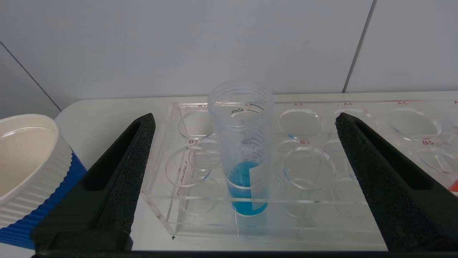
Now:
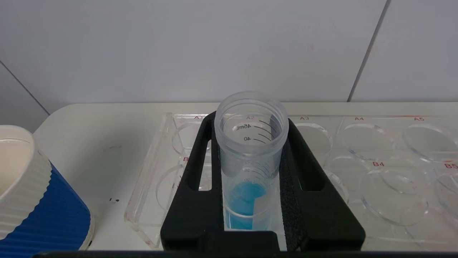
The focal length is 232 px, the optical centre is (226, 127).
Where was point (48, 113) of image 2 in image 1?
[59, 109]
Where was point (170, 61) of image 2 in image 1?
[174, 57]
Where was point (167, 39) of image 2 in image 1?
[172, 36]
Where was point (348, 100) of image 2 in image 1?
[343, 91]
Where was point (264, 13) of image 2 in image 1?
[261, 10]
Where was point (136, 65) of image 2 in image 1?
[143, 61]
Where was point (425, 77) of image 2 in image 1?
[415, 67]
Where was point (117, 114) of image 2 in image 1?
[125, 109]
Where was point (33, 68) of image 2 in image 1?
[47, 67]
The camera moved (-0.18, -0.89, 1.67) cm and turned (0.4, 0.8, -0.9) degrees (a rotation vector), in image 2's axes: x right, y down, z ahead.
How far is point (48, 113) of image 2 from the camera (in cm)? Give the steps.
Match in image 1: (59, 109)
Lens distortion: small
Without the rotation = (59, 109) rotated by (-0.4, -0.8, 0.9) degrees = (54, 108)
Disparity in x = 54 - 48 = 6 px, too small to triangulate
Estimated depth ≈ 33.4 cm
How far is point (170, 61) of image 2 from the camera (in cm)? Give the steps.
Match in image 1: (174, 57)
Lens distortion: small
Without the rotation = (174, 57) rotated by (-0.4, -0.8, 0.9) degrees = (172, 58)
Disparity in y = 58 - 61 = -3 px, too small to triangulate
Estimated depth ≈ 25.0 cm
